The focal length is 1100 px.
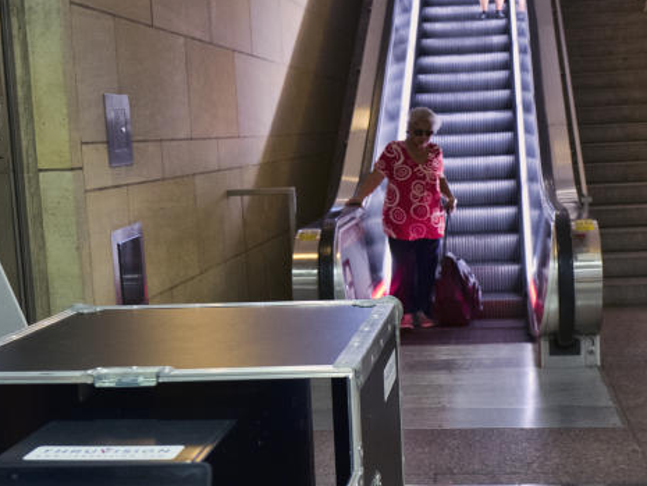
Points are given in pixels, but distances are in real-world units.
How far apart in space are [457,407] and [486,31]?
583 cm

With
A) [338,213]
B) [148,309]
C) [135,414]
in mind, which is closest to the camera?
[135,414]

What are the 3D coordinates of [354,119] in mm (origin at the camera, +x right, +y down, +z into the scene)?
(232, -917, 8261)

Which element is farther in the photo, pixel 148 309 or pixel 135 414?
pixel 148 309

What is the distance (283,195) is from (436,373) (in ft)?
8.32

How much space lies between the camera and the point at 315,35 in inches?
369

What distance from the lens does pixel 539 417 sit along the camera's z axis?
4936 millimetres

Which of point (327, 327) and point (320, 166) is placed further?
point (320, 166)

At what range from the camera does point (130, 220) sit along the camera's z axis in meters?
4.92

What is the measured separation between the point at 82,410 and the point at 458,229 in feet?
21.5

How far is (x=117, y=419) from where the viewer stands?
167 centimetres

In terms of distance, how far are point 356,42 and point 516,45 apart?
1883mm

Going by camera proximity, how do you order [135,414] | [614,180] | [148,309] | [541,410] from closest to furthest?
[135,414] < [148,309] < [541,410] < [614,180]

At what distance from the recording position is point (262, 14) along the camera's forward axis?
7.56 meters

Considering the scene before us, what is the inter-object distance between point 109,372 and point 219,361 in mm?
155

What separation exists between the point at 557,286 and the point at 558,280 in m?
0.03

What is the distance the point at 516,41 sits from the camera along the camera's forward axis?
9.38 metres

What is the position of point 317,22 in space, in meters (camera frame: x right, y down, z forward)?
(-0.04, -1.87, 9.52)

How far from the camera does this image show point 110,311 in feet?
7.46

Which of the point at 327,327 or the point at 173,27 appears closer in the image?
the point at 327,327

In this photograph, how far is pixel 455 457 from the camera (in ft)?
14.6

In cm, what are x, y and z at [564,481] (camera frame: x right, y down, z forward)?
(91, 90, 411)

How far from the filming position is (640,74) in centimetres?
969
